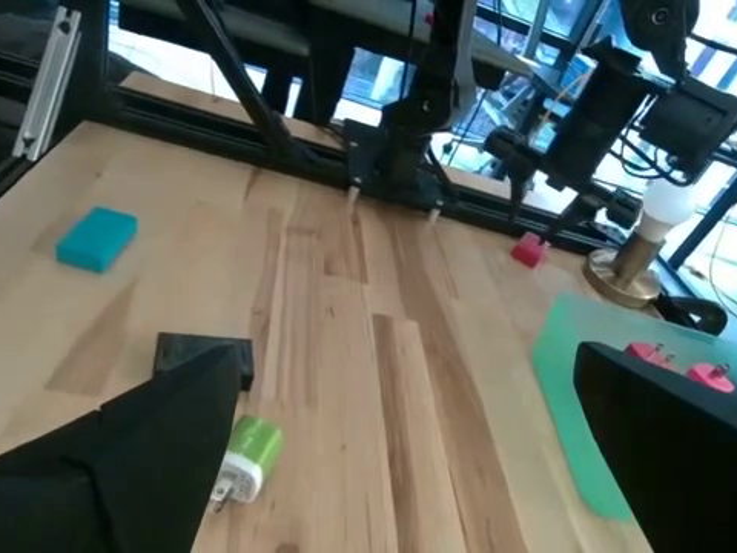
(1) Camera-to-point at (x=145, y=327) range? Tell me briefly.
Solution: Looks like 0.347 meters.
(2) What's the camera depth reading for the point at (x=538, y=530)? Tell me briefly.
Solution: 0.325 meters from the camera.
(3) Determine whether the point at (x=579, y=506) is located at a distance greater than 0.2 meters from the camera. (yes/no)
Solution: Yes
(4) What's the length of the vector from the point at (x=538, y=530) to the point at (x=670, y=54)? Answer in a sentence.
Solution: I get 0.411 meters.
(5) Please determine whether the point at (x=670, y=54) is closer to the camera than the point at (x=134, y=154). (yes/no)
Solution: Yes
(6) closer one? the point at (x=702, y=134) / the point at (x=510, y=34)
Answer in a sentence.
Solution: It looks like the point at (x=702, y=134) is nearer.
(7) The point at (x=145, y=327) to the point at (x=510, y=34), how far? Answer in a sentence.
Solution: It comes to 3.323 meters.
